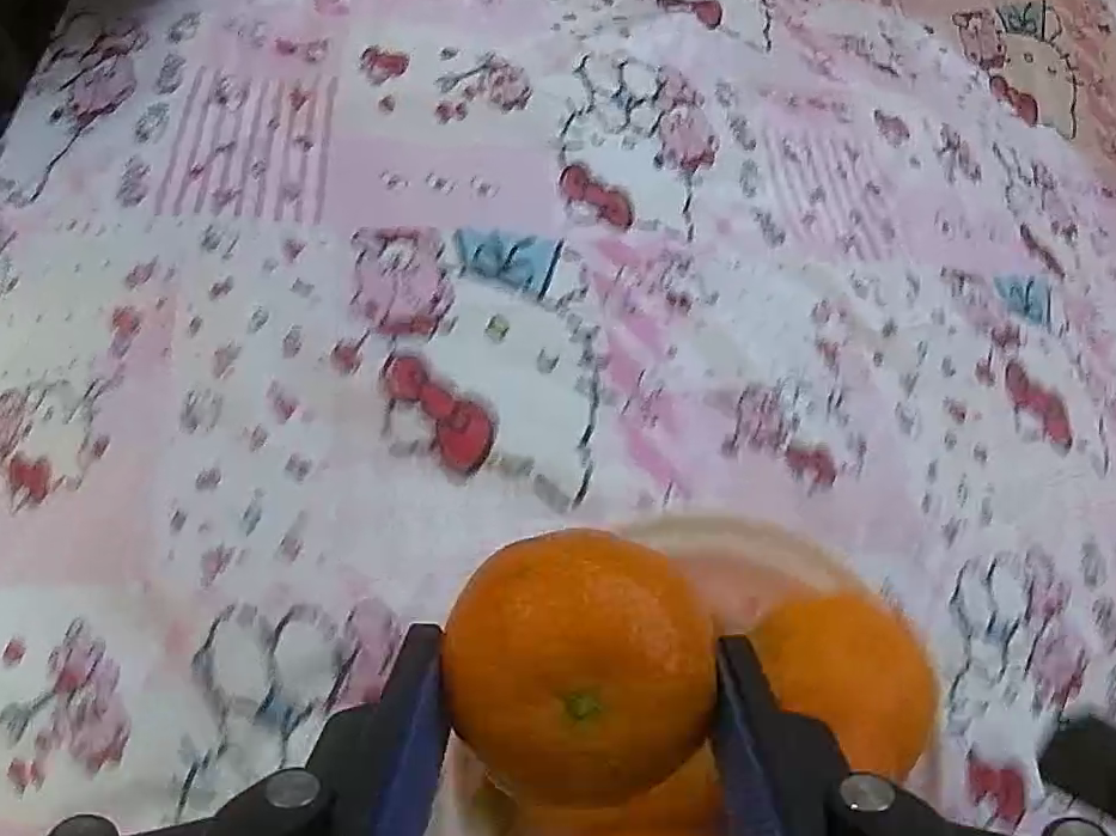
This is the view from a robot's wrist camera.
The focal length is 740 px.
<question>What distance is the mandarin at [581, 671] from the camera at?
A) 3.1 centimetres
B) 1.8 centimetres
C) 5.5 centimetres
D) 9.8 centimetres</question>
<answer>D)</answer>
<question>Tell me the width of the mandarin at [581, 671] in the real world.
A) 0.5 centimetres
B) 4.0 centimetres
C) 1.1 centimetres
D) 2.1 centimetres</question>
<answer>B)</answer>
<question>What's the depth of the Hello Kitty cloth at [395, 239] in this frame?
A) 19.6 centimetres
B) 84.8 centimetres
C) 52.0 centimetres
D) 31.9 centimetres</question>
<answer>D)</answer>
